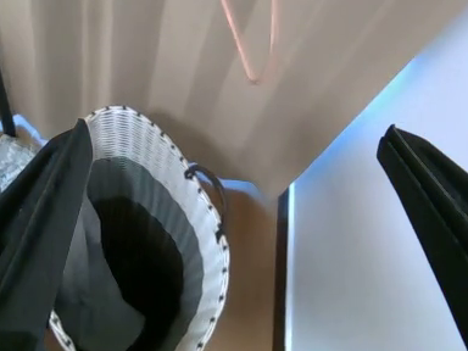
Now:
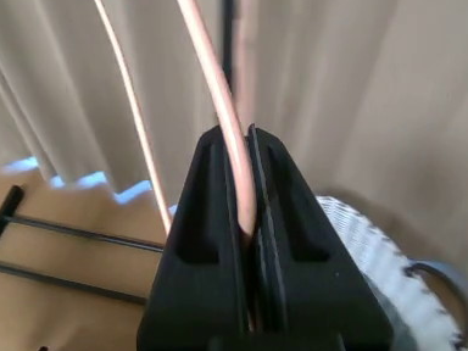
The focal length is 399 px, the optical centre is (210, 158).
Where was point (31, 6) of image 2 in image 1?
out of view
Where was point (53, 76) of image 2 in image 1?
out of view
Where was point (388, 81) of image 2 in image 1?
out of view
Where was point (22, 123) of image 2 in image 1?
out of view
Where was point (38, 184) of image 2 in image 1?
out of view
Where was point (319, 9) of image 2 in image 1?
out of view
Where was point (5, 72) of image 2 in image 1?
out of view
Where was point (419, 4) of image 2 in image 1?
out of view
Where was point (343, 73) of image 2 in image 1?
out of view
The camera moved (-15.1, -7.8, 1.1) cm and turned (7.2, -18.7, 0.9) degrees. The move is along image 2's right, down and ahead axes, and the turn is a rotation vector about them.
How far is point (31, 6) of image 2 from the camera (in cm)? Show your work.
Same point in image 1: out of view, so can't triangulate
Estimated depth ≈ 80.6 cm
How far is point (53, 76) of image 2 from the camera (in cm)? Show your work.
Same point in image 1: out of view, so can't triangulate
Estimated depth ≈ 94.4 cm
